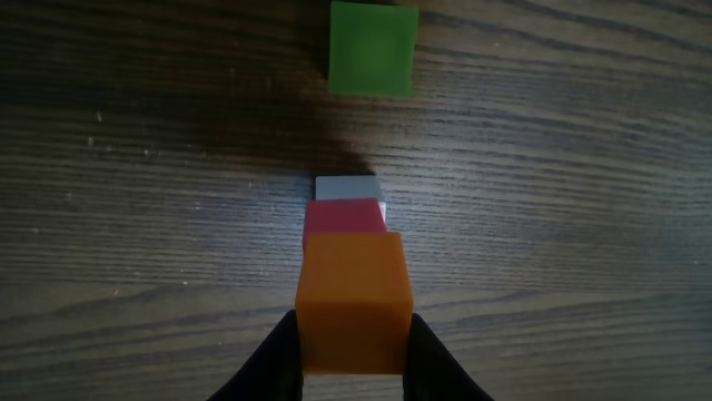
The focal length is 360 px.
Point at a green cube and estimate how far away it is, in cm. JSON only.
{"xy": [373, 48], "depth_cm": 10.7}
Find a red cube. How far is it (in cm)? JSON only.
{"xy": [343, 217], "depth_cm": 11.8}
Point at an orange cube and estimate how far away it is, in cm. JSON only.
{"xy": [354, 283], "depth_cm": 8.6}
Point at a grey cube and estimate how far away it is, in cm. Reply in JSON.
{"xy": [347, 188], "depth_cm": 14.7}
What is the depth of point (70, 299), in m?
0.170
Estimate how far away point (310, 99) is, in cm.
14.0
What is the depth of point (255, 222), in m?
0.160
